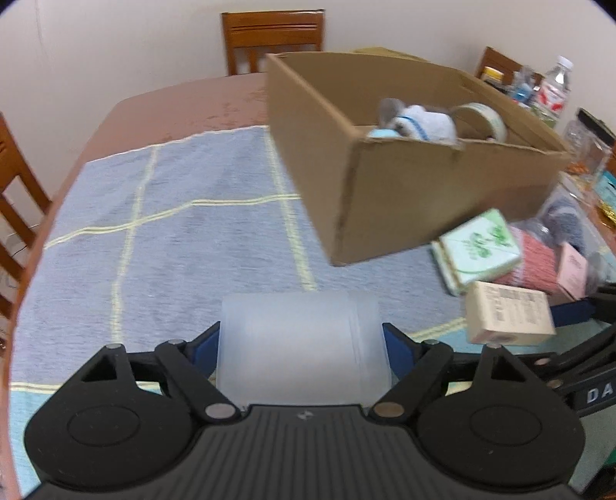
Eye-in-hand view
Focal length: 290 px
**Question:** Which is nearer in depth, the point located at 302,346 or the table mat located at 173,239?
**Answer:** point located at 302,346

**Question:** Which of the two, pixel 509,292 or pixel 421,262, is further from the camera?
**Answer:** pixel 421,262

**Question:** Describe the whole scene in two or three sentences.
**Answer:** A brown table is partly covered by a blue-grey cloth with pale yellow lines, and an open cardboard box holding a few items stands on it. Small packages and other objects are clustered to the right of the box, with a bottle and a jar behind them and wooden chairs around the table. In the foreground, a black gripper holds a white, rounded object.

**Question:** Work out whether pixel 288,332 or pixel 231,160 is the more distant one.
**Answer:** pixel 231,160

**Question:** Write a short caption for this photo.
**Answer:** Gripper holding a white object at a cluttered table

